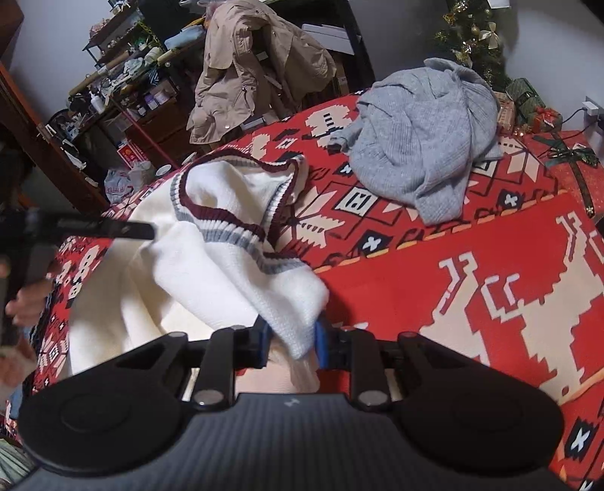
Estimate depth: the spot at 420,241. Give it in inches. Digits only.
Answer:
7.6
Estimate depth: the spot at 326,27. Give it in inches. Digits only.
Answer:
41.2
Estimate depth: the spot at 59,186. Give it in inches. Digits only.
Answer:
85.1
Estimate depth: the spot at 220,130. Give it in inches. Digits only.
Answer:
34.5
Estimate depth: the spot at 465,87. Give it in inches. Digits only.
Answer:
7.9
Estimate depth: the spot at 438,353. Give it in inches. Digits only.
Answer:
2.8
